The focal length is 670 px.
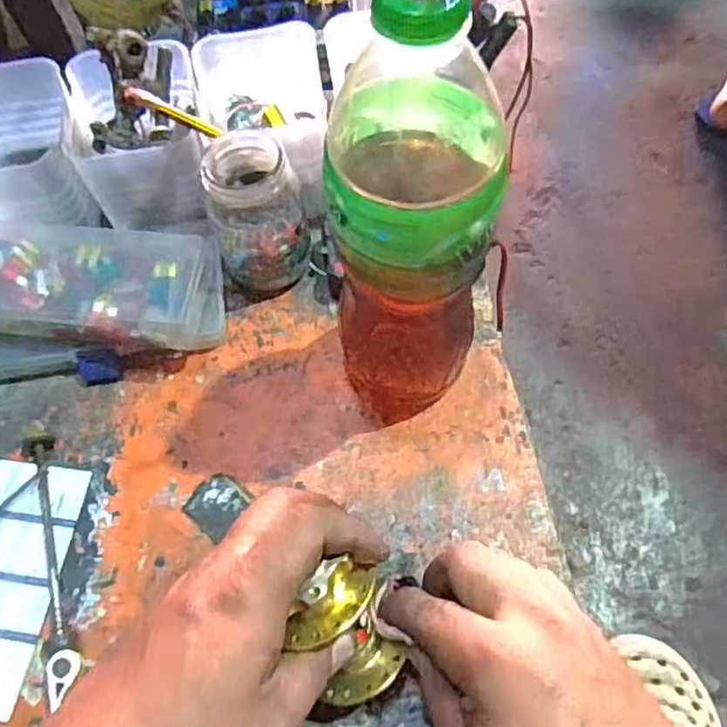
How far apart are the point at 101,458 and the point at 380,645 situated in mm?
212

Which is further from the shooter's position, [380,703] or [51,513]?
[51,513]

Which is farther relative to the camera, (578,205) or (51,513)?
(578,205)

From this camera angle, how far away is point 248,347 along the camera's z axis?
0.462 meters

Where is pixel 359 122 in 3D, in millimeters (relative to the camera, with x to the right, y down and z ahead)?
(-2, -111, 306)

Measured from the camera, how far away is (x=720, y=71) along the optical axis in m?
1.197

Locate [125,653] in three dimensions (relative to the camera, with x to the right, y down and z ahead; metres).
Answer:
(-0.099, 0.119, 0.278)

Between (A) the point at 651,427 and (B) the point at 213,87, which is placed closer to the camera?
(B) the point at 213,87

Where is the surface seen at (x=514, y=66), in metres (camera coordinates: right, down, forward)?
(0.288, -0.570, 1.285)

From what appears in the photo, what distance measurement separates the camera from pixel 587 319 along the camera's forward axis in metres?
1.016

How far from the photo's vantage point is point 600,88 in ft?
4.101

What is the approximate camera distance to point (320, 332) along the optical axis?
0.465m

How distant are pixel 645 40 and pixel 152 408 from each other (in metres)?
1.274

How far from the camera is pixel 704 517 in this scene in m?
0.877

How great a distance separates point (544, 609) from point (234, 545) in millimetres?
140

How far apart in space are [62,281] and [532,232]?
80.9 centimetres

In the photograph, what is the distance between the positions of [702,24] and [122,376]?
1.332 metres

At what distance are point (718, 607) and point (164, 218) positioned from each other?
30.40 inches

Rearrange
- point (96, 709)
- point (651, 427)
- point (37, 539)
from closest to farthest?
point (96, 709)
point (37, 539)
point (651, 427)

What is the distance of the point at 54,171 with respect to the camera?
452 mm

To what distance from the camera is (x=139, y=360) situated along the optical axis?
0.459m

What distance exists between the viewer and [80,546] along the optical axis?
404 mm

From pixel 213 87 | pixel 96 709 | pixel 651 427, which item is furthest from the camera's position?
pixel 651 427
